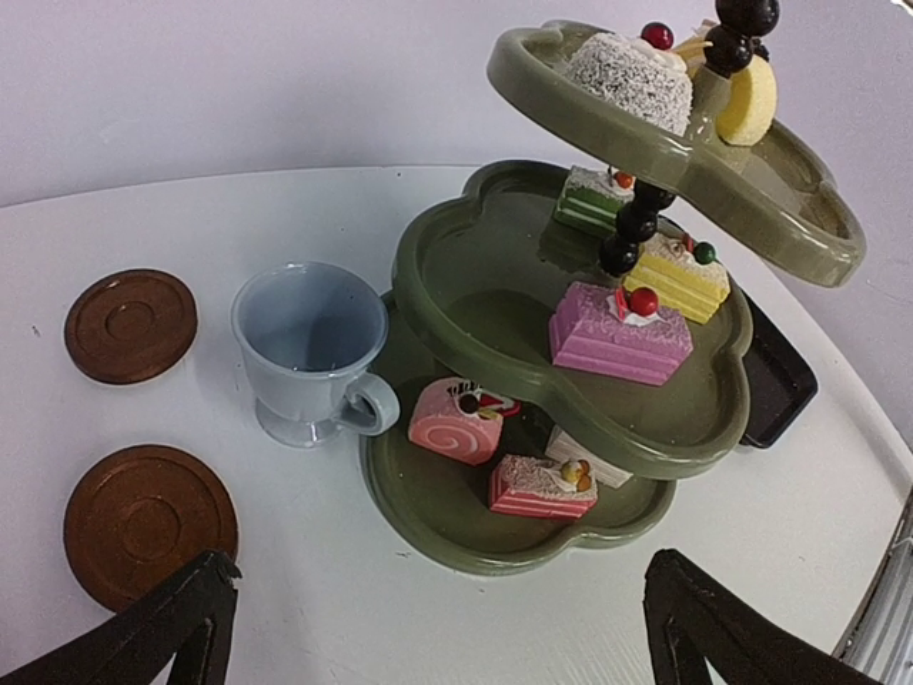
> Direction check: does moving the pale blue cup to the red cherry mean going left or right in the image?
right
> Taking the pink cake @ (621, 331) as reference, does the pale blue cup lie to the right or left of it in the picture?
left
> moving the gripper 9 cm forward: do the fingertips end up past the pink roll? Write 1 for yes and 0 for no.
0
